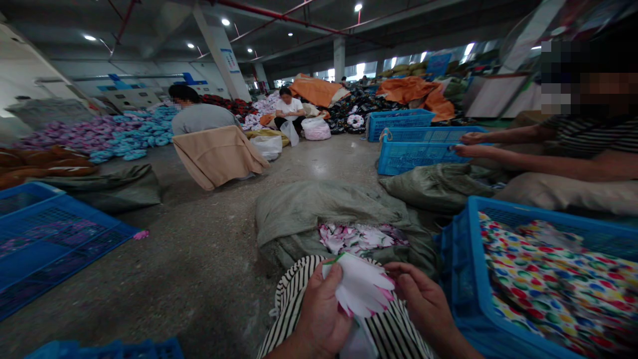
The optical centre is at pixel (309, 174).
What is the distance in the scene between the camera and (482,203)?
21.27 inches

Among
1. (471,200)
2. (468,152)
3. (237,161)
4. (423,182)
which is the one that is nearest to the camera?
(471,200)

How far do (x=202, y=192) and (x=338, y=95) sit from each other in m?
3.087

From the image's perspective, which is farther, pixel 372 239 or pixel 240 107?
pixel 240 107

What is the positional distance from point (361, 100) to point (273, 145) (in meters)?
1.981

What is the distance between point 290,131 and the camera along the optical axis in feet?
7.062

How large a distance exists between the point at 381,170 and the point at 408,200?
524mm

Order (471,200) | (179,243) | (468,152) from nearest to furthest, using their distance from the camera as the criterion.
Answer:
(471,200), (468,152), (179,243)

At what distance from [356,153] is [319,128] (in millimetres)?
829

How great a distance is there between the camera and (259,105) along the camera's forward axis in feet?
12.493

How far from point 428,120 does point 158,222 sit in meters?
2.942

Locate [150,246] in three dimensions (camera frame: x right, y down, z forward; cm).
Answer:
(-99.9, 60.3, 96.0)

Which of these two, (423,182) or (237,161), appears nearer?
(423,182)

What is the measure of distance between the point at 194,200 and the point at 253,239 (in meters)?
0.838

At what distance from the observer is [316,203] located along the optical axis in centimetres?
84.0

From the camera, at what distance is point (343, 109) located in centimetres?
283.6

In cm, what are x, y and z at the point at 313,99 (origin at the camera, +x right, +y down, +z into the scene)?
(11.2, -202.5, 310.5)

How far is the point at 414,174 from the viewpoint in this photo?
939mm

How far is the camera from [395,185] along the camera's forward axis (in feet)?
3.365

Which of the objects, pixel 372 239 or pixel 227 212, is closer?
pixel 372 239

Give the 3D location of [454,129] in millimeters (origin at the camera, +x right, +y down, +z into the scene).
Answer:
(1288, -535, 1343)

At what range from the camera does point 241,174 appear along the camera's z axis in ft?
4.571

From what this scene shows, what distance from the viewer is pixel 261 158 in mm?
1369
